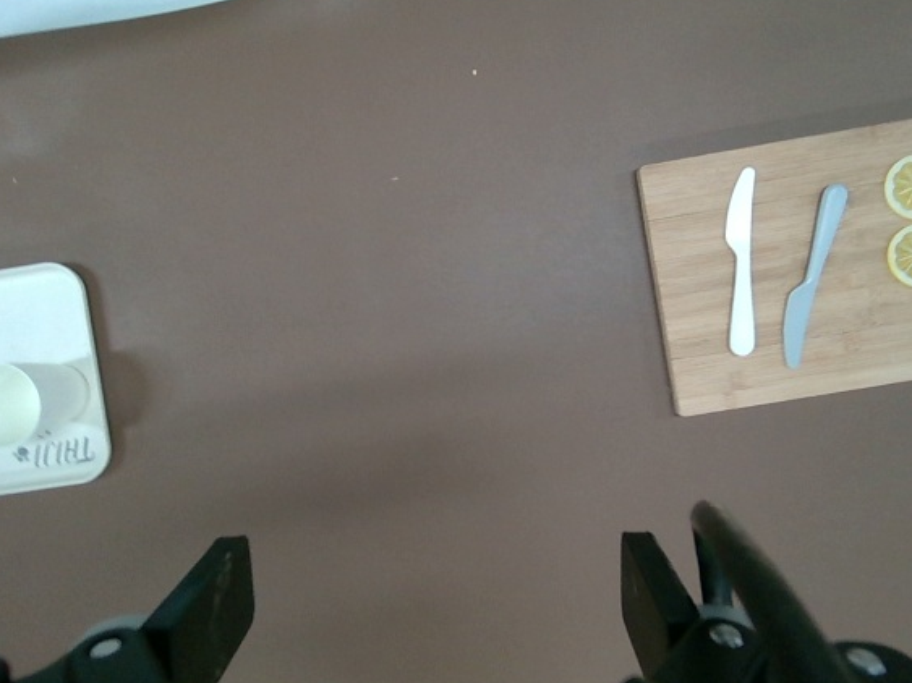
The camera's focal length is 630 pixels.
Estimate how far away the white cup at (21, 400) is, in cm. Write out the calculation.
Physical size: about 6.8 cm
Opposite edges: (21, 364), (21, 441)
Size in the image = 441 - 364 = 77 px
Distance from the camera = focal length * physical size / size in the image = 630 * 6.8 / 77 = 55.6 cm
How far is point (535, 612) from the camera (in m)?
0.606
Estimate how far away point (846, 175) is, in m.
0.568
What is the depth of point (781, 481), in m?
0.592
